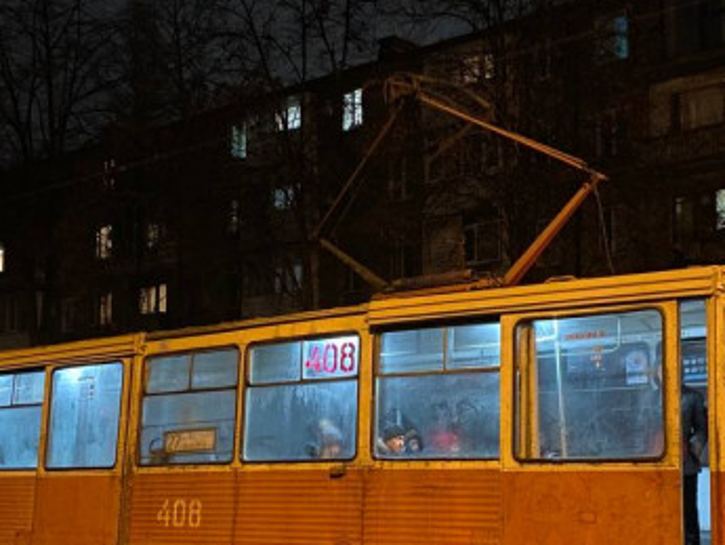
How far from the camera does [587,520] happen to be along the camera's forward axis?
852 centimetres

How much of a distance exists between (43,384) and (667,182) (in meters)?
18.6

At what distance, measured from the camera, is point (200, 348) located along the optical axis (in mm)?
11647

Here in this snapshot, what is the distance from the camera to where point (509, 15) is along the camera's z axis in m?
24.4

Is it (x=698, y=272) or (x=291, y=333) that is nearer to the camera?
(x=698, y=272)

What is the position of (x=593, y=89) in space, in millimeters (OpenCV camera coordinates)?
(4738, -3725, 23754)

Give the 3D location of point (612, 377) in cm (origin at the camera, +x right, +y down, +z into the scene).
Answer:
(191, 80, 868)

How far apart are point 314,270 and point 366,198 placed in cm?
407

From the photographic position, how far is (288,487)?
34.1 feet

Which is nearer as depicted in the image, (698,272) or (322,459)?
(698,272)

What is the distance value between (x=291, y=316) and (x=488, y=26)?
1499 centimetres

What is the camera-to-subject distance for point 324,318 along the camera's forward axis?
34.5 feet

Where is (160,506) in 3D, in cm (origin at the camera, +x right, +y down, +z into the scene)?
(-205, 237, 1153)

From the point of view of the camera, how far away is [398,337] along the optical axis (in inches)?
394

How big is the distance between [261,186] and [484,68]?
24.1 feet

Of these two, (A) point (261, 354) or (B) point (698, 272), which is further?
(A) point (261, 354)

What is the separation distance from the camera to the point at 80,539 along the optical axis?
12218mm

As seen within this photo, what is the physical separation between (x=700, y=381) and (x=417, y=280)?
2889 mm

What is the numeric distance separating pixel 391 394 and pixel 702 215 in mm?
20928

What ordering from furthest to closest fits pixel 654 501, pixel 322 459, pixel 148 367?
pixel 148 367
pixel 322 459
pixel 654 501

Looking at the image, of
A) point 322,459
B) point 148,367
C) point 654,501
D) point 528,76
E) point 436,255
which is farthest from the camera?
point 436,255

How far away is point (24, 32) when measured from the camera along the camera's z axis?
111ft

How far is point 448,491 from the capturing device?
9.33 meters
